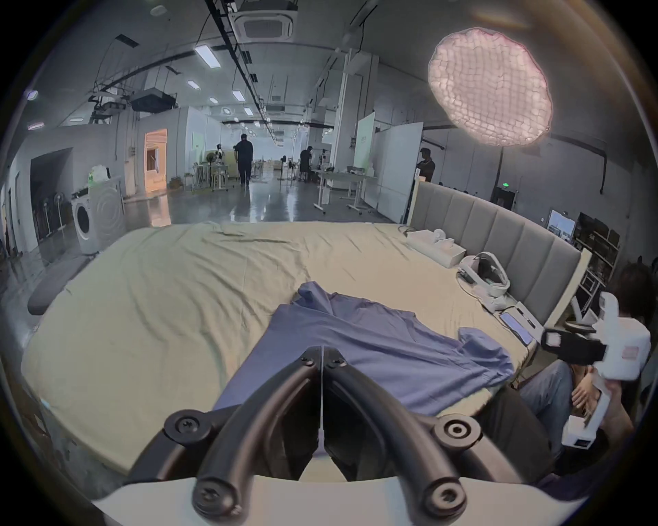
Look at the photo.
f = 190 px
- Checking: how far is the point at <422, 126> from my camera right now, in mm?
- The depth of the point at <422, 126> is 2198 millimeters.
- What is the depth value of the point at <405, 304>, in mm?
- The z-distance from the camera to the point at <405, 304> is 550 millimeters.
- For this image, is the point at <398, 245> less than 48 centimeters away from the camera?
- Nope
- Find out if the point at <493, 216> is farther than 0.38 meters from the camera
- Yep
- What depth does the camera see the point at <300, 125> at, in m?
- The point at <300, 125> appears at a camera distance of 5.909 meters.
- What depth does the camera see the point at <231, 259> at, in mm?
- The estimated depth of the point at <231, 259> from the camera is 653 millimeters.
